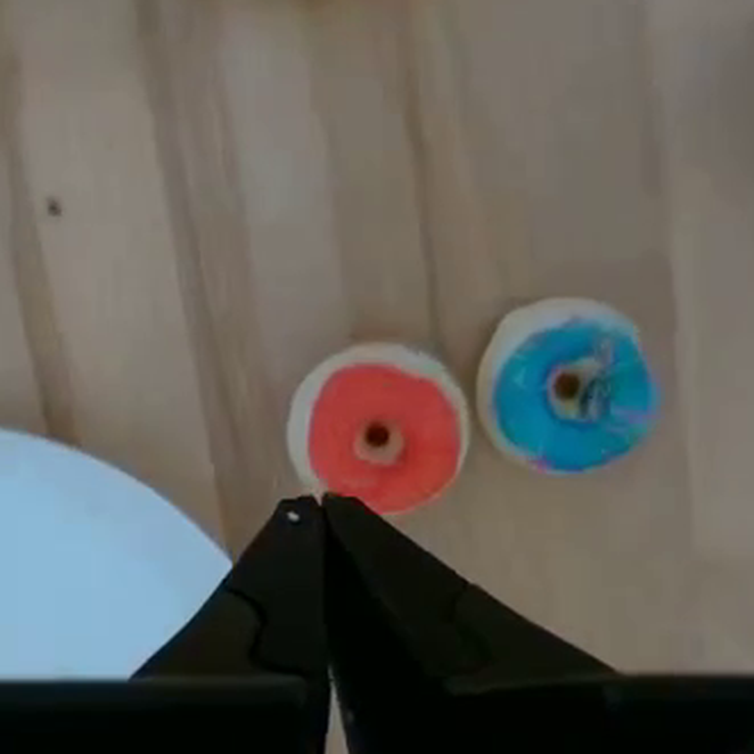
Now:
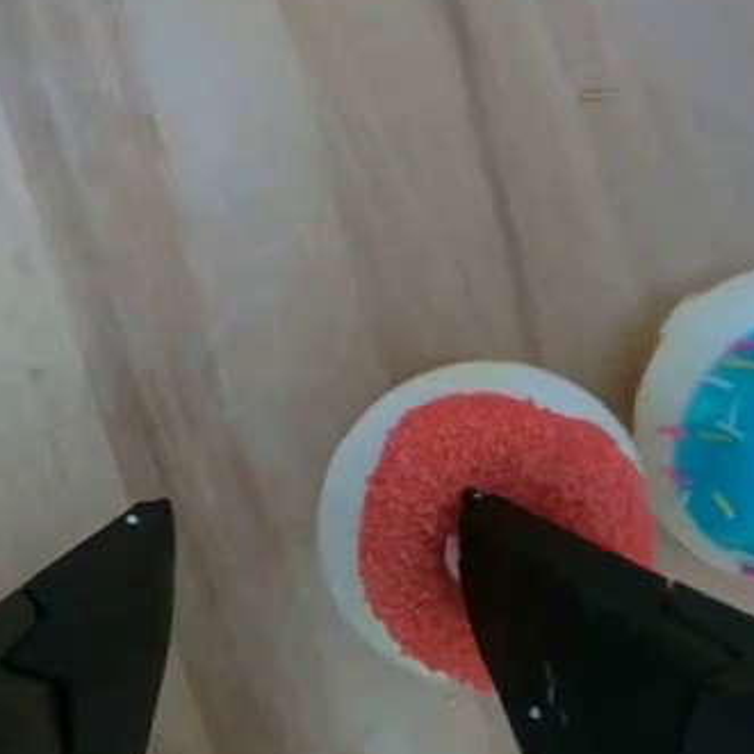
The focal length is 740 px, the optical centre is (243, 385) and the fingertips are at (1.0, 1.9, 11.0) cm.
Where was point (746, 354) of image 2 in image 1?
[533, 343]
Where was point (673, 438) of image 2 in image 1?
[492, 386]
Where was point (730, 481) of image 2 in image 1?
[519, 413]
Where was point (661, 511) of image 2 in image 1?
[487, 426]
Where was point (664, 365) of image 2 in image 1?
[496, 344]
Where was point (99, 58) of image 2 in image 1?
[213, 133]
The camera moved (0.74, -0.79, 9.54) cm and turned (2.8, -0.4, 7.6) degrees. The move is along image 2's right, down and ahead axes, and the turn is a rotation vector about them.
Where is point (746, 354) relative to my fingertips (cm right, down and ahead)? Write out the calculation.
Same point in image 1: (533, 343)
Lens distortion: small
Corrected for the turn = (533, 343) rotated by (-2.8, 0.4, -7.6) degrees = (532, 341)
Shift in x = 532 - 746 = -214 px
Pixels from centre = 532 - 243 = 289 px
Depth = (focal length * move right - pixels from centre * move ahead) / shift = (740 * 0.74 - 289 * 9.54) / (-214) = (547.6 - 2757.06) / (-214) = -2209.46 / (-214) = 10.3 cm
Right of the camera = (x - centre x) * depth / focal length = (746 - 243) * 10.3 / 740 = 7.0 cm
Down from the camera = (y - centre y) * depth / focal length = (354 - 385) * 10.3 / 740 = -0.4 cm
From the fingertips = (right, down, depth) - fingertips = (7.0, -0.4, 10.3) - (1.0, 1.9, 11.0) = (6.0, -2.3, -0.7) cm
Would the fingertips close on that exact spot? no
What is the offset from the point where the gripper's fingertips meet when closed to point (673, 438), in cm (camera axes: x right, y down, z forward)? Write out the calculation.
Same point in image 1: (492, 386)
Lens distortion: small
Corrected for the turn = (492, 386) rotated by (-2.8, 0.4, -7.6) degrees = (498, 389)
Shift in x = 498 - 673 = -175 px
Pixels from centre = 498 - 243 = 255 px
Depth = (focal length * move right - pixels from centre * move ahead) / shift = (740 * 0.74 - 255 * 9.54) / (-175) = (547.6 - 2432.7) / (-175) = -1885.1 / (-175) = 10.8 cm
Right of the camera = (x - centre x) * depth / focal length = (673 - 243) * 10.8 / 740 = 6.3 cm
Down from the camera = (y - centre y) * depth / focal length = (438 - 385) * 10.8 / 740 = 0.8 cm
From the fingertips = (right, down, depth) - fingertips = (6.3, 0.8, 10.8) - (1.0, 1.9, 11.0) = (5.3, -1.1, -0.2) cm
Would the fingertips close on that exact spot? no
